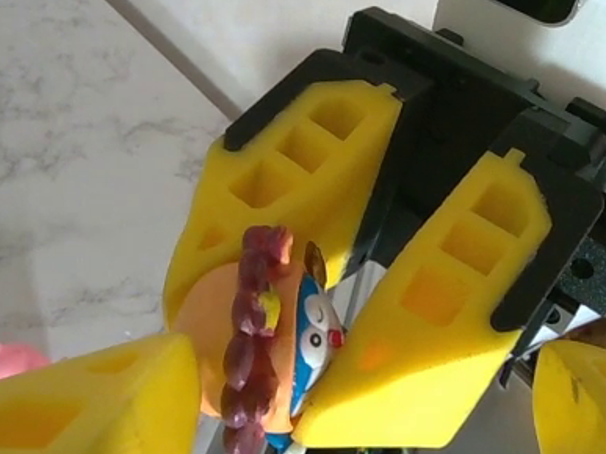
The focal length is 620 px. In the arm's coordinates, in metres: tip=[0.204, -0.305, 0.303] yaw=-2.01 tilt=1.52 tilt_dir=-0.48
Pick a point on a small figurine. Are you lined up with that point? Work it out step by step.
Small figurine: at (265, 346)
Spot straight below the gripper: (345, 385)
Offset right in the picture ≈ -0.015 m
Offset up in the picture ≈ -0.001 m
Picture right, in the arm's axes = (cos(yaw), sin(yaw)) = (cos(-2.01), sin(-2.01)) = (-0.425, -0.905)
Picture up, in the arm's axes = (-sin(yaw), cos(yaw)) = (0.905, -0.425)
Move = offset right × picture right + offset up × picture up = -0.015 × (-0.425, -0.905) + (-0.001) × (0.905, -0.425) = (0.005, 0.014) m
Target = tip + move = (0.204, -0.305) + (0.005, 0.014) = (0.209, -0.291) m
Length of the move = √(0.005² + 0.014²) = 0.015 m
Lined up (within 0.02 m)? 0.015 < 0.02, so yes
